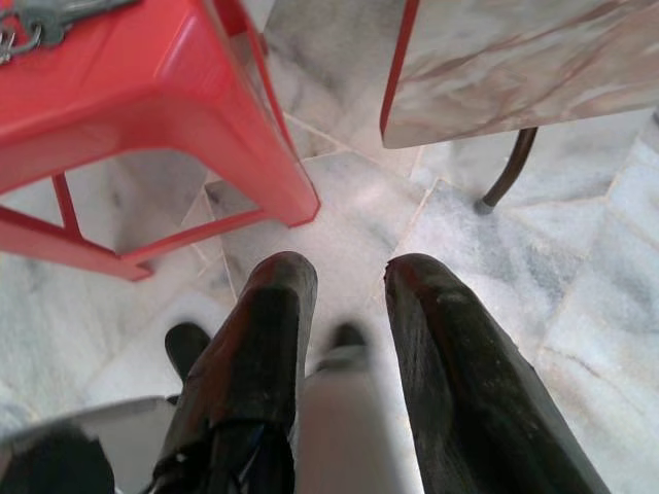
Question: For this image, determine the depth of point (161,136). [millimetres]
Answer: 270

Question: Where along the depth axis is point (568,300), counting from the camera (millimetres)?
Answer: 658

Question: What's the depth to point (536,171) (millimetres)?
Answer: 675

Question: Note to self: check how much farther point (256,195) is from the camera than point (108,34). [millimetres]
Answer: 231

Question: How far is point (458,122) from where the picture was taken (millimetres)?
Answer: 381

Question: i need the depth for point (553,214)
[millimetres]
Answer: 670

